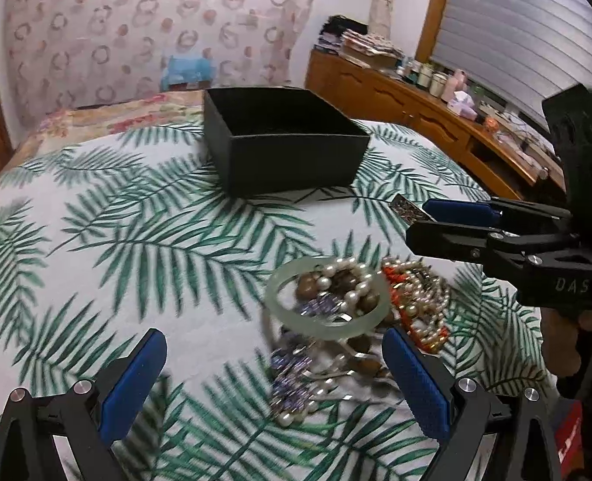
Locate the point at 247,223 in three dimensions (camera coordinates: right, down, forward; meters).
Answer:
(-0.036, -0.013, 0.199)

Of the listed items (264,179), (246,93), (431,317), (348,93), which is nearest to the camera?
(431,317)

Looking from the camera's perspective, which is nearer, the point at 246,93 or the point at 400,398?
the point at 400,398

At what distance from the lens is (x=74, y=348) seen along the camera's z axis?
0.105 m

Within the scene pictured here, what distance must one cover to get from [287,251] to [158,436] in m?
0.143

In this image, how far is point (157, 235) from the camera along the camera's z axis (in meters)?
0.173

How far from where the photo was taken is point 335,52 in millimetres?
1696

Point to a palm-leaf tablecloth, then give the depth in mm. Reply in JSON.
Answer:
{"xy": [123, 263], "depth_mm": 151}

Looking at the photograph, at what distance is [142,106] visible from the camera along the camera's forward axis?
3.265 feet

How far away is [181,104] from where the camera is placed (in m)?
1.039

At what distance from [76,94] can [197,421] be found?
219.1 centimetres

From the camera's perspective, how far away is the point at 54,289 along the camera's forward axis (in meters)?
0.122

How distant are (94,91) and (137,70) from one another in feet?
1.173

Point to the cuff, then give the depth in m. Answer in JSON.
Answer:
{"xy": [408, 210], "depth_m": 0.153}

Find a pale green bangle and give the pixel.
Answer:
(328, 298)

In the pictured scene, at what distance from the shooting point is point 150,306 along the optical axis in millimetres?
137

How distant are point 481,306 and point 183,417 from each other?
24.1cm

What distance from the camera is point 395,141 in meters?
0.388

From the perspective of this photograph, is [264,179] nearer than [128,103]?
Yes

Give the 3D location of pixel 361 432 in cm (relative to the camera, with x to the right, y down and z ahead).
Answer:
(3.7, 10.2, 11.4)
